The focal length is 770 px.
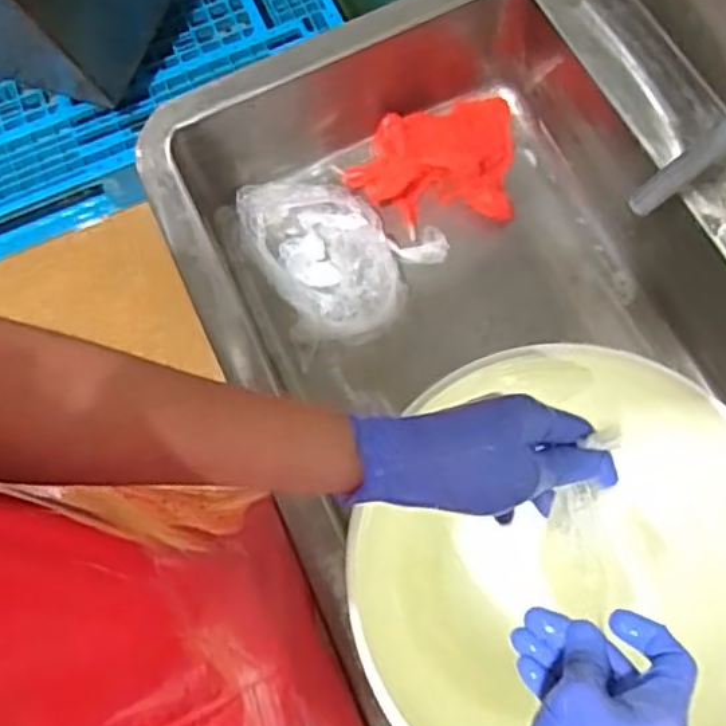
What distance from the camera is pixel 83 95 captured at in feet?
5.27

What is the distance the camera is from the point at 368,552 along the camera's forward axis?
79.8 cm

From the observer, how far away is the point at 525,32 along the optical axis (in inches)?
34.45

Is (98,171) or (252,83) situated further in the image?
(98,171)

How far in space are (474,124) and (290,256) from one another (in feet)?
0.89

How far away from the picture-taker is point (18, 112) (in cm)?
170.9

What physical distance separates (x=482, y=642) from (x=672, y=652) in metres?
0.34

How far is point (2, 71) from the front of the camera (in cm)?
170.6

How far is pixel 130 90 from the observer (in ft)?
5.50

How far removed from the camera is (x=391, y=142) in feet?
3.04

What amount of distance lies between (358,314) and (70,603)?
582 millimetres

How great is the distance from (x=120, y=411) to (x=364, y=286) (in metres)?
0.53

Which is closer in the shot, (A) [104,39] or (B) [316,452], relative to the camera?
(B) [316,452]

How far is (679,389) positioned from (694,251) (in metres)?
0.41

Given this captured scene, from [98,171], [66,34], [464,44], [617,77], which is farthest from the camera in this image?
[98,171]

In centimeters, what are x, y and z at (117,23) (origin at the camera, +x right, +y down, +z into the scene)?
(-46.3, -64.0, 139.9)

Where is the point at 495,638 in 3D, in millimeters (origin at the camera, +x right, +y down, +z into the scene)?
(129, 263, 768)

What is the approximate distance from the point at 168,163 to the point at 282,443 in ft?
1.56

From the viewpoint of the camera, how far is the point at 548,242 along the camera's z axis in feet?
3.03

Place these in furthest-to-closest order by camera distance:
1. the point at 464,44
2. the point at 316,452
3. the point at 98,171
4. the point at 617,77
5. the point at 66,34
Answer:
the point at 98,171 → the point at 66,34 → the point at 464,44 → the point at 617,77 → the point at 316,452

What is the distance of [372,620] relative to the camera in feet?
2.61

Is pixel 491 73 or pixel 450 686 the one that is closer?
pixel 450 686

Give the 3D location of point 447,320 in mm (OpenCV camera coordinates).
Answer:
(102, -53, 918)
